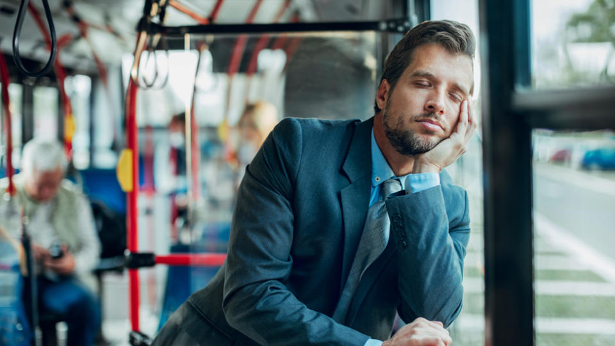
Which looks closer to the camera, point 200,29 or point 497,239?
point 497,239

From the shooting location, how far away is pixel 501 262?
913 mm

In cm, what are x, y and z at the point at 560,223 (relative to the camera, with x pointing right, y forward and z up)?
(56, 128, -11)

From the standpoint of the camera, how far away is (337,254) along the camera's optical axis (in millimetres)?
1157

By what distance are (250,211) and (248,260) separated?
0.10m

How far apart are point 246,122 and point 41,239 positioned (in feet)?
4.81

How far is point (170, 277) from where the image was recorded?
8.76 ft

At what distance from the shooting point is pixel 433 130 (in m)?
1.05

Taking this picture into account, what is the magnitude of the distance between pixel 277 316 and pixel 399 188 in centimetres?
34

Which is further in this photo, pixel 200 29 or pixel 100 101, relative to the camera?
pixel 100 101

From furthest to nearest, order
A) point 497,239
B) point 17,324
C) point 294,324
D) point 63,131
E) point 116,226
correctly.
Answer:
point 63,131, point 116,226, point 17,324, point 294,324, point 497,239

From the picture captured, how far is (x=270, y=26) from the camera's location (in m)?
1.71

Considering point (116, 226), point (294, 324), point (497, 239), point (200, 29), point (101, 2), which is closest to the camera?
point (497, 239)

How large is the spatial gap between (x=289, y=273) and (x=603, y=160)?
616mm

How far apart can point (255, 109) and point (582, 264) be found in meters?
1.73

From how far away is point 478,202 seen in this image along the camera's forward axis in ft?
3.90

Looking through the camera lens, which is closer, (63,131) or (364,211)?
(364,211)

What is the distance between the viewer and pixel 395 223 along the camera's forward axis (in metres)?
1.07

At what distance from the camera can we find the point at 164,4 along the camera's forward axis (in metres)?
1.91

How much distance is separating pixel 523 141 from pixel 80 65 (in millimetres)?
4454

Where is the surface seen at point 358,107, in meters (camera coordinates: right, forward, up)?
(0.17, 1.94, 0.22)

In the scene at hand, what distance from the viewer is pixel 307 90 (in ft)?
6.47

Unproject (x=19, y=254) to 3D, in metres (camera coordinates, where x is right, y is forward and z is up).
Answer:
(-1.36, 2.74, -0.38)
